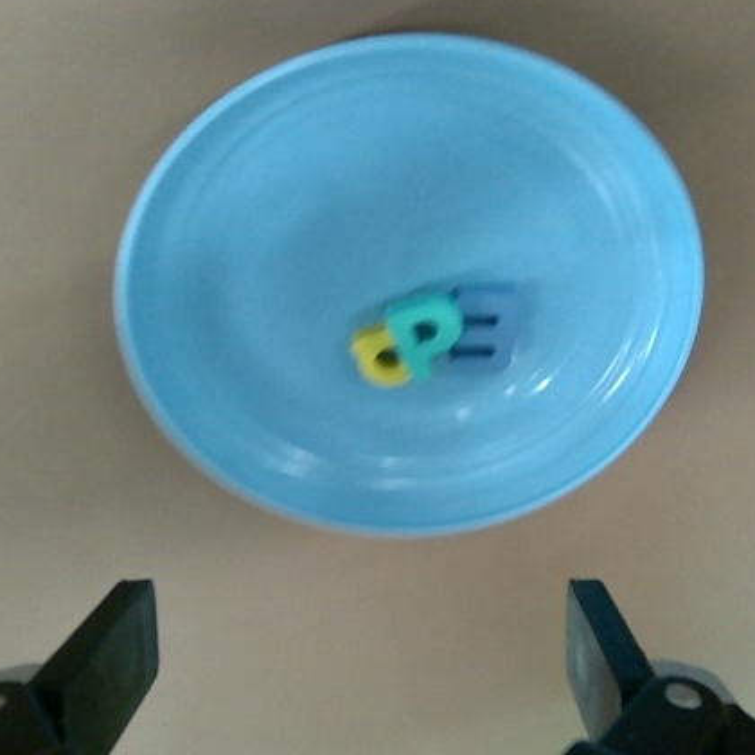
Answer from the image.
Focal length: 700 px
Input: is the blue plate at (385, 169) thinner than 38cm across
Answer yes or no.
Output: yes
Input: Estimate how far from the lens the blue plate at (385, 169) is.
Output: ~22.7cm
